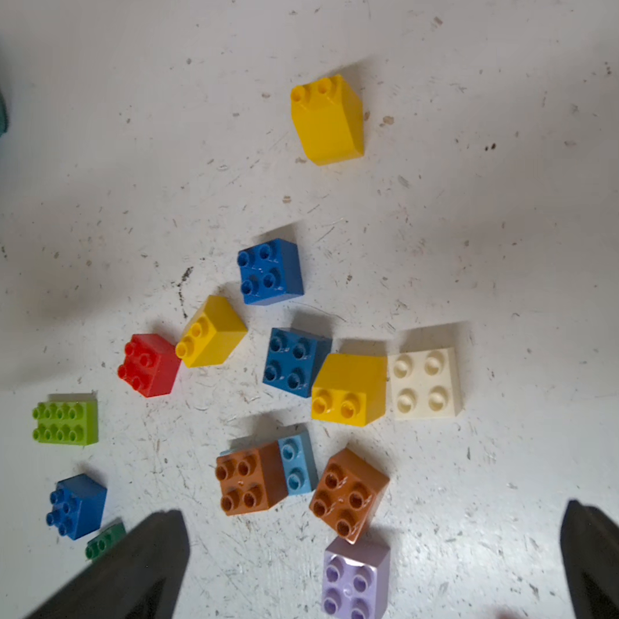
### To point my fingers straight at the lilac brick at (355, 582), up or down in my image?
Down

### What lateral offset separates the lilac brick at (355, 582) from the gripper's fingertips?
0.3 inches to the left

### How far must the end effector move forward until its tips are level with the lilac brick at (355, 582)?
Around 2.4 inches

